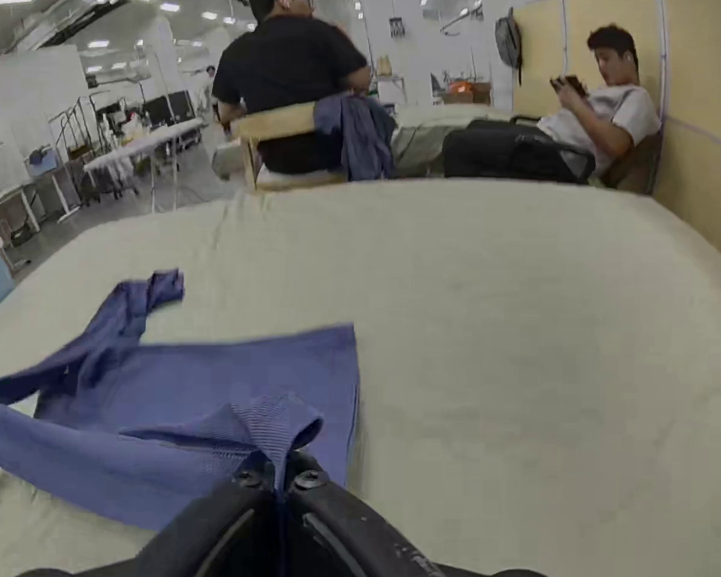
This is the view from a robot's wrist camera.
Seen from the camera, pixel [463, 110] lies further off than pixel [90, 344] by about 181.9 cm.
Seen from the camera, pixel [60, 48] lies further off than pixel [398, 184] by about 245.4 cm.
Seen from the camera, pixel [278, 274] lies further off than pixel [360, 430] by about 25.0 cm.
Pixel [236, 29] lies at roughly 539.1 cm from the camera.
